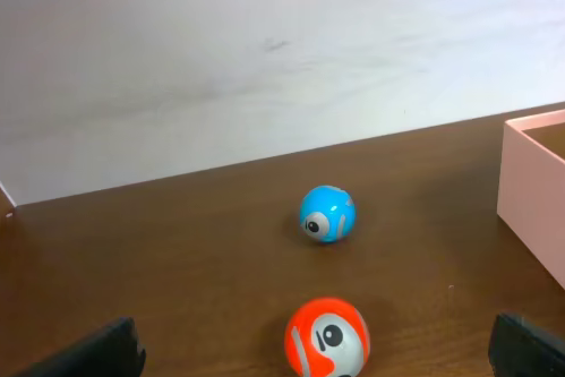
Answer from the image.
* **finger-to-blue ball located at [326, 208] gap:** 273 mm
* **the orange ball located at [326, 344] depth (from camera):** 224 mm
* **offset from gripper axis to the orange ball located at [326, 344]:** 5 mm to the right, 103 mm down
